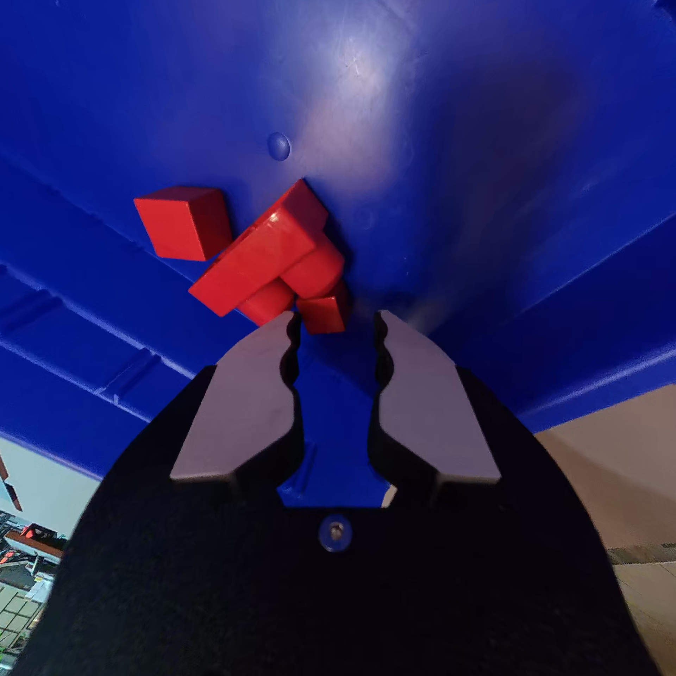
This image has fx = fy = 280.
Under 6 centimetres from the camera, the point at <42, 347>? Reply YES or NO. NO
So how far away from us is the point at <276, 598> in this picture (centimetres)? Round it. 4 centimetres
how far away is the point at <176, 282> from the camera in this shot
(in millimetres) 161 millimetres
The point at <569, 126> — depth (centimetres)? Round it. 9 centimetres
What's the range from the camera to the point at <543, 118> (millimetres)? 94 millimetres
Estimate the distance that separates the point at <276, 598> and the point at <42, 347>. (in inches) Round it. 5 inches
